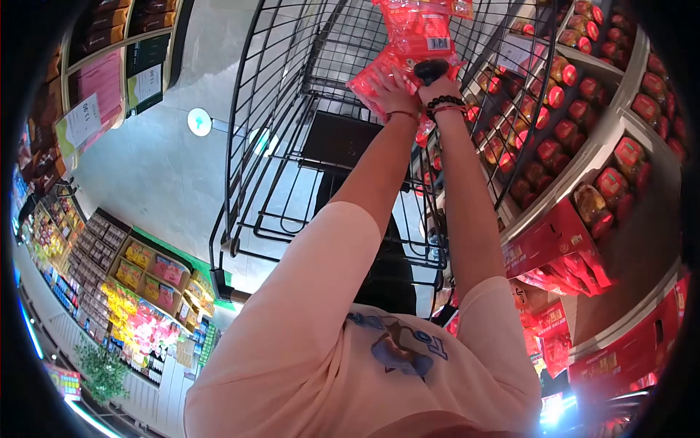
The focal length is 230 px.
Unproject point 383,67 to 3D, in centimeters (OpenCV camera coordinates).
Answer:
(6.3, -34.1, 42.1)

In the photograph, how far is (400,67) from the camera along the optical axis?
1.372ft

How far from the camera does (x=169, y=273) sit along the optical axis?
196.7 cm

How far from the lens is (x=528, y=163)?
18.52 inches

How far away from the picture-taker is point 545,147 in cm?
41.9

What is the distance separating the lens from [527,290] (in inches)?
19.05

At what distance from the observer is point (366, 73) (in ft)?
1.433

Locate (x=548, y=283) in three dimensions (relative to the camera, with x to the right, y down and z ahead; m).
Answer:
(0.366, 0.124, 0.295)

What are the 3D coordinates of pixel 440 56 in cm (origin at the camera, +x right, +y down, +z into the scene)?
(19.6, -37.7, 39.3)

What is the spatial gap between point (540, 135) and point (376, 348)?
642 millimetres

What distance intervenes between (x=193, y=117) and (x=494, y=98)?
151.2 centimetres

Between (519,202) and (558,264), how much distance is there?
0.854 ft

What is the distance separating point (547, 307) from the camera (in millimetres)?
397

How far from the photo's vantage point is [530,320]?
39.8 cm

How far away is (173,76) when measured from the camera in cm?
71.1
